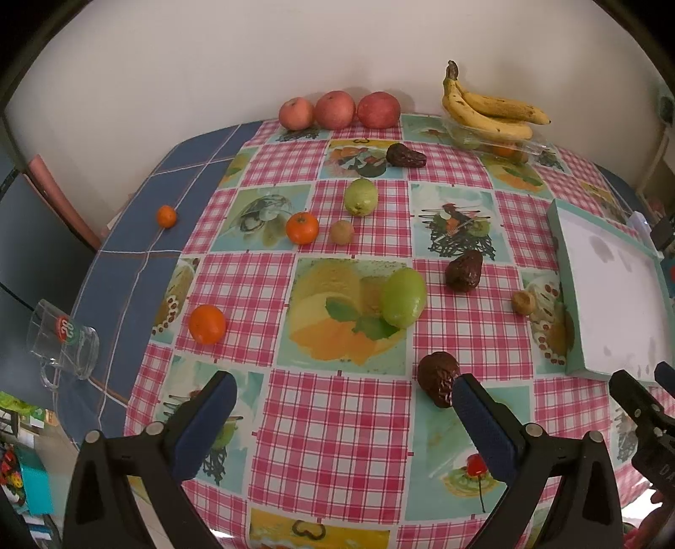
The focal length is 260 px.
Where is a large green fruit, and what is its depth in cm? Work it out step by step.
Pixel: (404, 290)
Edges: (386, 322), (419, 273)
Size in the image = sqrt((419 - 386)^2 + (322 - 273)^2) = 59 px
Actual size ≈ 4.9 cm
Distance = focal length * actual size / size in the image = 260 * 4.9 / 59 = 21.6 cm
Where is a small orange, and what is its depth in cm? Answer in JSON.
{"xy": [207, 323], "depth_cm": 21.9}
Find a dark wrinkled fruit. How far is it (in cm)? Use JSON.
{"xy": [401, 157], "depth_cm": 30.2}
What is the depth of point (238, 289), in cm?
26.4
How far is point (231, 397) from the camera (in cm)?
9.8
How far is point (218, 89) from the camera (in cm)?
40.2
